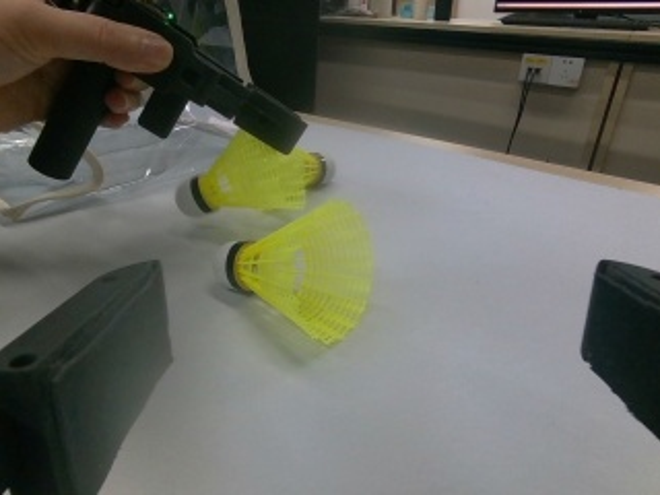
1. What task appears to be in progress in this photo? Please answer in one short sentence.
The task appears to be picking up or handling shuttlecocks on a table.
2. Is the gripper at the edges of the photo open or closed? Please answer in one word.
Open
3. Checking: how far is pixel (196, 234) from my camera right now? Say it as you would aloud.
three hundred one millimetres
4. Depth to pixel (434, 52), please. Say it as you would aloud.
one thousand seven hundred forty-nine millimetres
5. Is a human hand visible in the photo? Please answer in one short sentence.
Yes, a human hand is visible holding a black device.
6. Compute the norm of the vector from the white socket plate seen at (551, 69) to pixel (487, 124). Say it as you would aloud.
two hundred eighty-seven millimetres
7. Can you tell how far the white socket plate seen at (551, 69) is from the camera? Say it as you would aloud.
one thousand five hundred nineteen millimetres
